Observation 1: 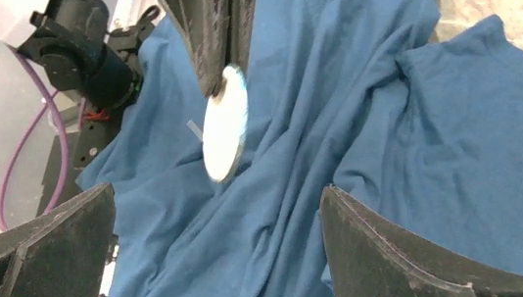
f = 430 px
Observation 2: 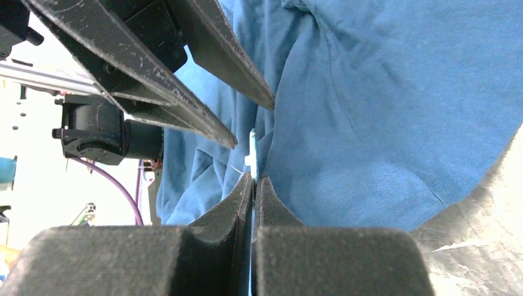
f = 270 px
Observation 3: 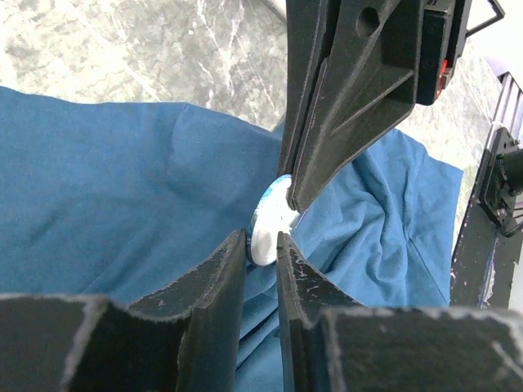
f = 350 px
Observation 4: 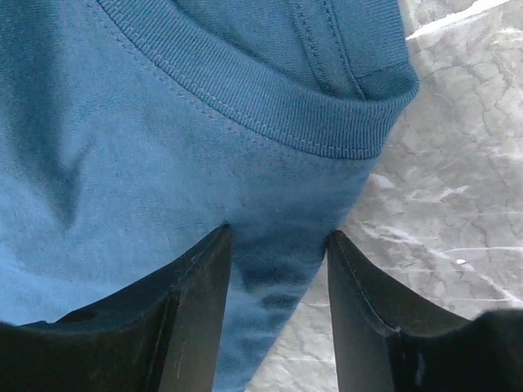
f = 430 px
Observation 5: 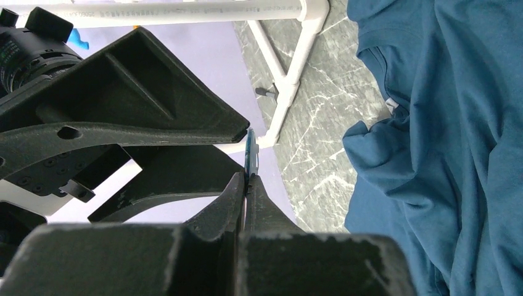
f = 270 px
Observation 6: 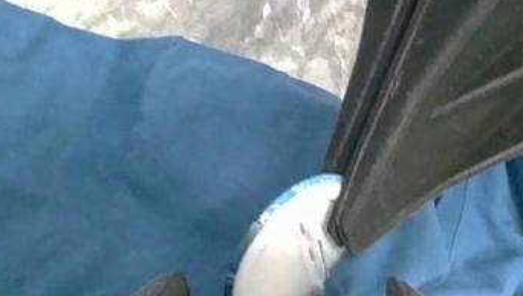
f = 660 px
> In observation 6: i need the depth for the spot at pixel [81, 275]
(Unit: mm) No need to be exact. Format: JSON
{"result_mm": 211}
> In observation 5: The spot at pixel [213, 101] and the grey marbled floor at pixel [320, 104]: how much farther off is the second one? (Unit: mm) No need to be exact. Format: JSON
{"result_mm": 353}
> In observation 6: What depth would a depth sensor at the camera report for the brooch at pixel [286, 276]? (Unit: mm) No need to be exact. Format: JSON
{"result_mm": 147}
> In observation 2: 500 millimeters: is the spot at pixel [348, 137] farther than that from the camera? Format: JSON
{"result": false}
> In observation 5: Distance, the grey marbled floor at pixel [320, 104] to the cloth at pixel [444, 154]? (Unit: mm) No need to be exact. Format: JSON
{"result_mm": 243}
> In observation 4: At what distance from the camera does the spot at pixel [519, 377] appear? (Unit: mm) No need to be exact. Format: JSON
{"result_mm": 29}
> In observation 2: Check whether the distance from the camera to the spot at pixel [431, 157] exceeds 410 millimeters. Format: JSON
{"result": false}
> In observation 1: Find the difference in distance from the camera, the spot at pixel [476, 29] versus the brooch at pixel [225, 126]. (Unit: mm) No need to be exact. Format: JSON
{"result_mm": 224}
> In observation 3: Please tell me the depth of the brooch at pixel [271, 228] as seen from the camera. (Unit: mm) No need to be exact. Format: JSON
{"result_mm": 147}
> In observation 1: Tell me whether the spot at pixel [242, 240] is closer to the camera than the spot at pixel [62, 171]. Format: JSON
{"result": true}
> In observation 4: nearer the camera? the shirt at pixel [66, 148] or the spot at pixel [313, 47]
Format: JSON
{"result": "spot at pixel [313, 47]"}
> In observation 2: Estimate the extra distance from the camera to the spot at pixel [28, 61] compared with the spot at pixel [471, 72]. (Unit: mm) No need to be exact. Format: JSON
{"result_mm": 435}
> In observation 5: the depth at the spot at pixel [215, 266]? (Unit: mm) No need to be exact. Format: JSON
{"result_mm": 49}
